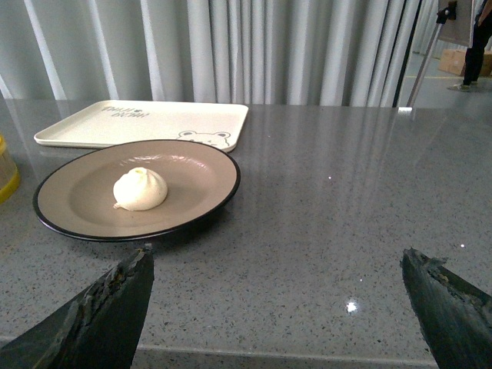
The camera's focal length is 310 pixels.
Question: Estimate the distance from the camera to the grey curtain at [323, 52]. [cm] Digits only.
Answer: 75.5

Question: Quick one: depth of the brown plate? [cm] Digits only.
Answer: 33.8

